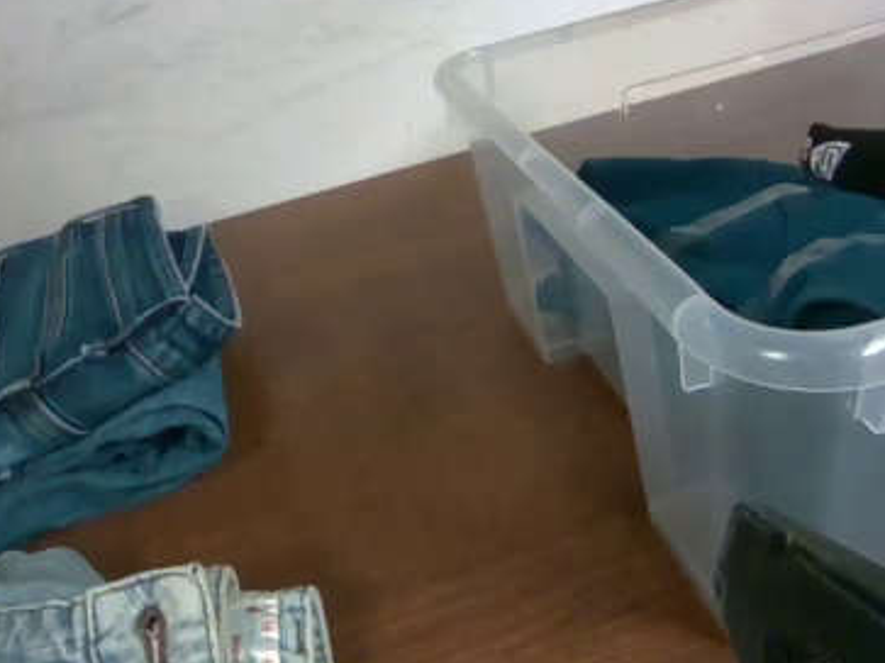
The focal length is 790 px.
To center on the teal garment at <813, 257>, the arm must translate right.
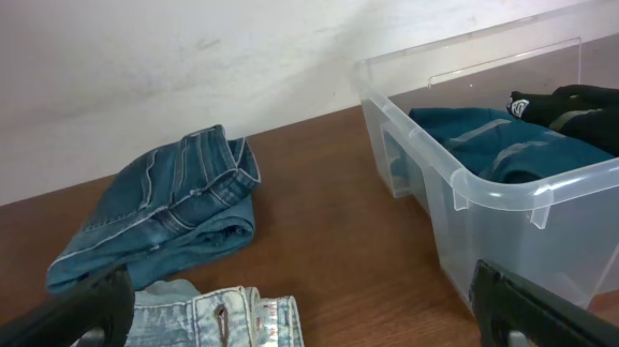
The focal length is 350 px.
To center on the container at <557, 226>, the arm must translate right.
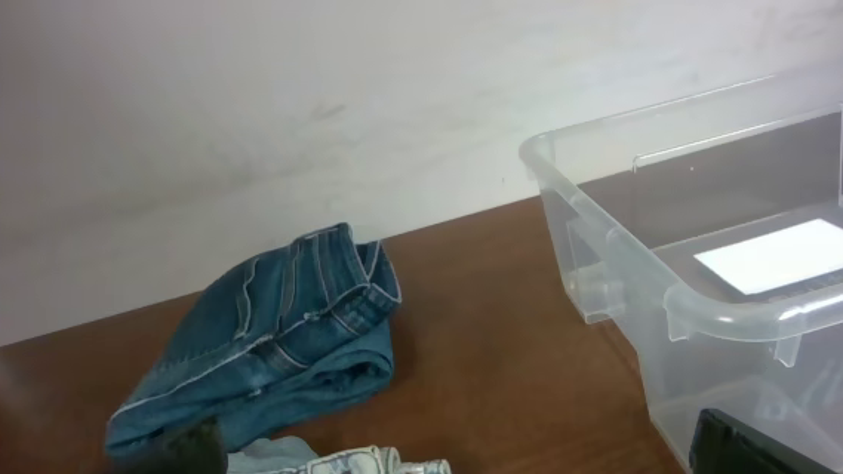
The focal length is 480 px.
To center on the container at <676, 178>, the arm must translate right.
